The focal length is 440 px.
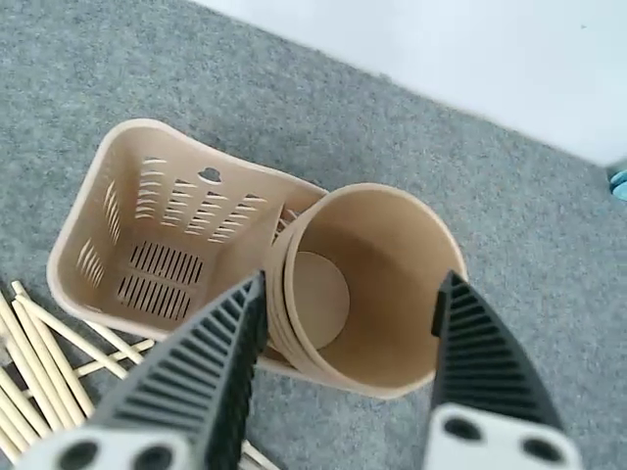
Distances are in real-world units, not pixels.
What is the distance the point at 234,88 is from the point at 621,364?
46.3cm

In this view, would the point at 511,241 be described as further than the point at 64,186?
Yes

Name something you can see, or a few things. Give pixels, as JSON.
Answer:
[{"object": "basket", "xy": [109, 210]}]

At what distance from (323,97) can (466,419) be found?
36.9 centimetres

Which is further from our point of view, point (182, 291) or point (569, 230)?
point (569, 230)

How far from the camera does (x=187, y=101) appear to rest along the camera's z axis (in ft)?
1.195

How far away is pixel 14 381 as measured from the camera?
0.261m

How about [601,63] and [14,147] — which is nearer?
[14,147]

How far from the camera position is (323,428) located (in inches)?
12.40

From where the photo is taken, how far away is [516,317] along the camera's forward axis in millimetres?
420

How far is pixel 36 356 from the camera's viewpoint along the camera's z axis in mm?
266

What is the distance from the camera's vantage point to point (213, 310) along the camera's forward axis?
0.367ft

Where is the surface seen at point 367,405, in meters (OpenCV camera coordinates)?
(0.042, 0.128, 0.337)

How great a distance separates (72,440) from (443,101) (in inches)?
18.18

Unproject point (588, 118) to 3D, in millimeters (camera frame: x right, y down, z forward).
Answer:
(295, -127, 475)

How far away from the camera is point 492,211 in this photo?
0.439 metres

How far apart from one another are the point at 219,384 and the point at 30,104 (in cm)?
31.6

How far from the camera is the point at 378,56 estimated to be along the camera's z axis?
436 mm
